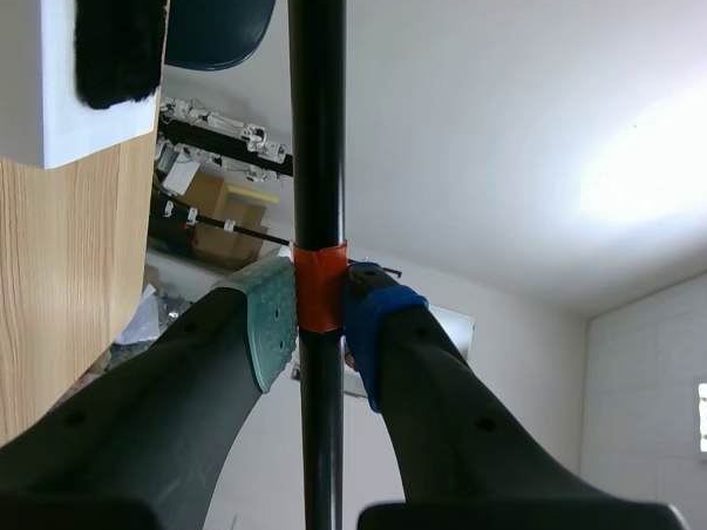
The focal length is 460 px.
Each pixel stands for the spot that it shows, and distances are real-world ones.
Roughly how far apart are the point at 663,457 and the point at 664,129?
1495mm

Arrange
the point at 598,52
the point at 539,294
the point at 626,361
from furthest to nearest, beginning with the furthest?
1. the point at 539,294
2. the point at 626,361
3. the point at 598,52

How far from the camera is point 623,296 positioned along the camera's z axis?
8.020ft

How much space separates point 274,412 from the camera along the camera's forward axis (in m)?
2.450

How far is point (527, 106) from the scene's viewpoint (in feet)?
4.911

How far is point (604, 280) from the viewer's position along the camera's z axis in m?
2.361

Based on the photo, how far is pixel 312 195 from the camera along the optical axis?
110 mm

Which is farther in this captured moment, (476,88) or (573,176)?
(573,176)

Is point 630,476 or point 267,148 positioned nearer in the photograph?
point 267,148

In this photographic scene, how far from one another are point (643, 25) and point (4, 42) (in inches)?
56.42

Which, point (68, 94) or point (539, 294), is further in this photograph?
point (539, 294)

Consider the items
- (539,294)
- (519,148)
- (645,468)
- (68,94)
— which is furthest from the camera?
(539,294)

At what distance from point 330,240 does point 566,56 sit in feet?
4.837

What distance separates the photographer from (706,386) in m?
1.902

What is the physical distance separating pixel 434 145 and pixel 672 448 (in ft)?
5.613

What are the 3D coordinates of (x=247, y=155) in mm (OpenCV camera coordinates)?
(-426, -443, 1859)

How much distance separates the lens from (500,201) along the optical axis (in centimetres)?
198.4

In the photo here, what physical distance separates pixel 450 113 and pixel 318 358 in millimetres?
1633

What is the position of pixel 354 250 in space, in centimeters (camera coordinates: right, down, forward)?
(0.8, -8.8, 275.4)

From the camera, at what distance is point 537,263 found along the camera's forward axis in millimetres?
2378

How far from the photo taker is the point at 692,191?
1.637 meters

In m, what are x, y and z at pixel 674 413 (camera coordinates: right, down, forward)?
(1.456, 0.673, 2.025)

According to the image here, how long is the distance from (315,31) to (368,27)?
57.75 inches
